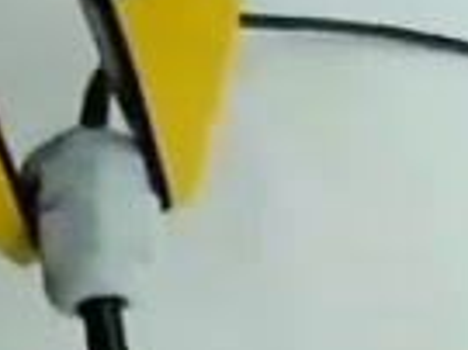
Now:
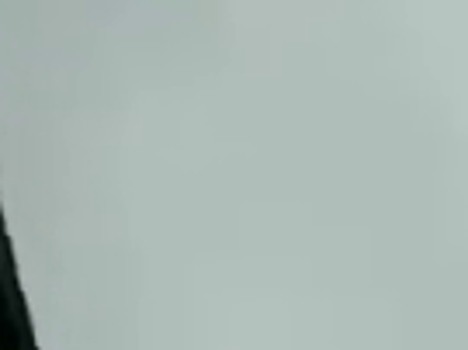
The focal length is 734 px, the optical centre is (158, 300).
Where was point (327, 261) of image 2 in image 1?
out of view
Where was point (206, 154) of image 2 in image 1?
out of view
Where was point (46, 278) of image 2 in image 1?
out of view
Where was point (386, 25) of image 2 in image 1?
[445, 337]
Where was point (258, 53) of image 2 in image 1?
out of view
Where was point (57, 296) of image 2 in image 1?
out of view
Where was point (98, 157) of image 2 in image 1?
out of view
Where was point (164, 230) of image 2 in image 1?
out of view
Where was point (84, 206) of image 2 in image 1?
out of view
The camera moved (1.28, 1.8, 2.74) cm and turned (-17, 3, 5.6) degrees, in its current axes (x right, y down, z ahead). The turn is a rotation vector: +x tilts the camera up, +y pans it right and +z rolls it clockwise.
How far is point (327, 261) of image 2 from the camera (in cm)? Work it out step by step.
Match in image 1: out of view, so can't triangulate
Depth ≈ 18.9 cm
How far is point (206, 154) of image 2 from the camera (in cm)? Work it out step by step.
Match in image 1: out of view, so can't triangulate
Depth ≈ 18.5 cm
